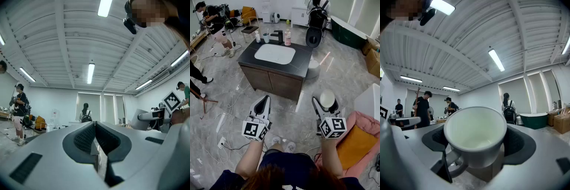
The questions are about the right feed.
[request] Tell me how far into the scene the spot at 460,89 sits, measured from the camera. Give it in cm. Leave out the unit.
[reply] 537.3
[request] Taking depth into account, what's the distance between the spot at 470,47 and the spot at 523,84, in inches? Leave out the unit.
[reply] 136.4
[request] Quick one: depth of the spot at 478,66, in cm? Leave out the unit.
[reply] 256.3
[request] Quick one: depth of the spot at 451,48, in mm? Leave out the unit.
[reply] 1482
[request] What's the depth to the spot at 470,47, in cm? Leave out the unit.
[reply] 158.3
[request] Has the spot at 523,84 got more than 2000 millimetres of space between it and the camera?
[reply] yes
